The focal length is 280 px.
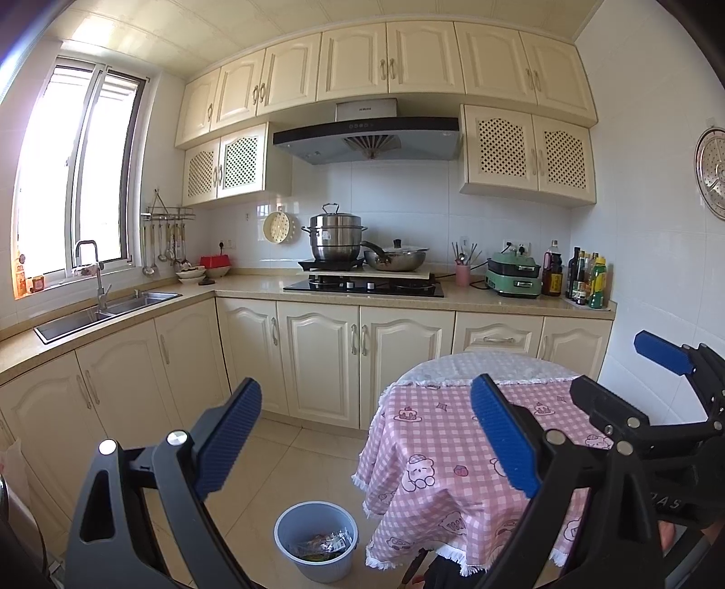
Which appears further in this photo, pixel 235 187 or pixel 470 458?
pixel 235 187

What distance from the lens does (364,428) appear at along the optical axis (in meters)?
1.34

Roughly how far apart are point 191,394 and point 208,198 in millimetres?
1228

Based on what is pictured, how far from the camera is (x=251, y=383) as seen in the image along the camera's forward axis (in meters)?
0.11

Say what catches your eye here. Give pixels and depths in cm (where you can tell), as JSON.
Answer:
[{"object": "green appliance", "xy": [514, 276], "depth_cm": 112.7}, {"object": "sink", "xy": [100, 316]}, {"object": "round table", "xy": [457, 452], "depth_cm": 40.3}, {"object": "light blue trash bin", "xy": [316, 540], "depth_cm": 69.4}]

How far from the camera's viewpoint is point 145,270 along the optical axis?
134.7 centimetres

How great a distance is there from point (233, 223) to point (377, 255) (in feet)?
4.18

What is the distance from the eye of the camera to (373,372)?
1250mm

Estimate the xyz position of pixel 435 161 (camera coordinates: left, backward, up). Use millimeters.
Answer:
(-420, -1491, 857)

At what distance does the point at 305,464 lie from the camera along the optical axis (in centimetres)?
117.5

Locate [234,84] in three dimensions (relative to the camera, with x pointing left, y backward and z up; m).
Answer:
(0.832, -1.209, 1.390)

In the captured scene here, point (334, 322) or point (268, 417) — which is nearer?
point (334, 322)

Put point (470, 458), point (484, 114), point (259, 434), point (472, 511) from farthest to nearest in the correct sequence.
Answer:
point (259, 434) → point (484, 114) → point (470, 458) → point (472, 511)

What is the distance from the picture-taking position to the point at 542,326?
102.6cm

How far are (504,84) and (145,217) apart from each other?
7.105ft

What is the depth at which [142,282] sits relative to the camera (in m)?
1.33

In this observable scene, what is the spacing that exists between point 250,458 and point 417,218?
1.62 meters

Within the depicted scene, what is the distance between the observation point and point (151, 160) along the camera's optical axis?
1.25 m
